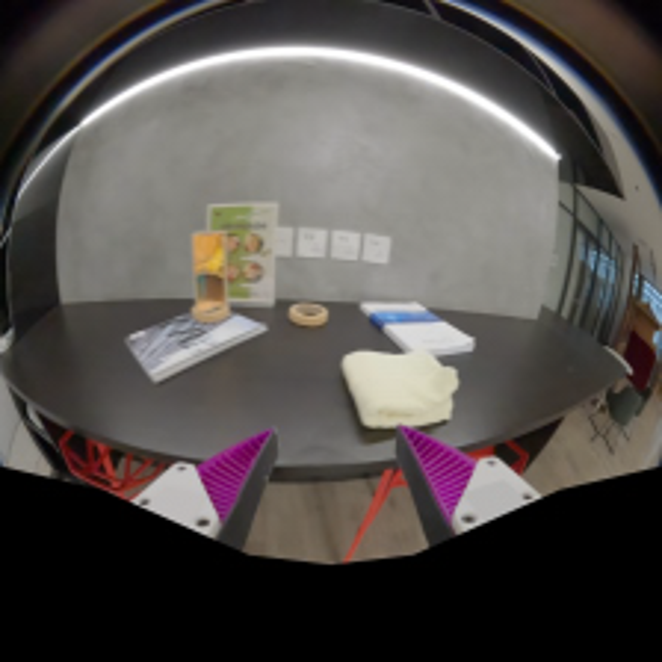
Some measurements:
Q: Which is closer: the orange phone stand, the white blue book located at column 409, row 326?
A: orange phone stand
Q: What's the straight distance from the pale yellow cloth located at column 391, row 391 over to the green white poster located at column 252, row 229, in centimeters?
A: 57.6
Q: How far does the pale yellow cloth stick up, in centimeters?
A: 5.6
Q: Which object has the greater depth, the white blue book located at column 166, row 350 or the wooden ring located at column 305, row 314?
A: wooden ring
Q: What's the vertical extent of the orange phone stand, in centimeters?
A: 22.2
